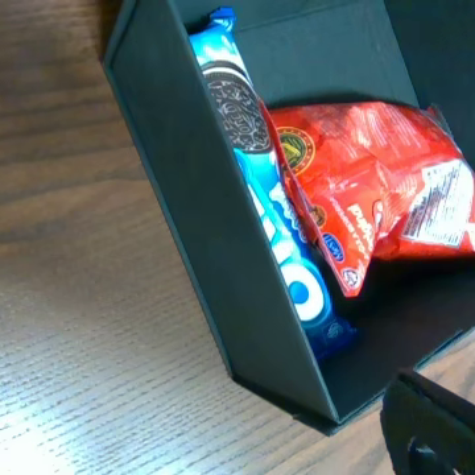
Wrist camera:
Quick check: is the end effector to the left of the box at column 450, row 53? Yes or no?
yes

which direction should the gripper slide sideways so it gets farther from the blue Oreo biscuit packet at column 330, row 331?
left

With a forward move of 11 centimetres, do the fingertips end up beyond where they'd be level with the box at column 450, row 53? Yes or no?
no

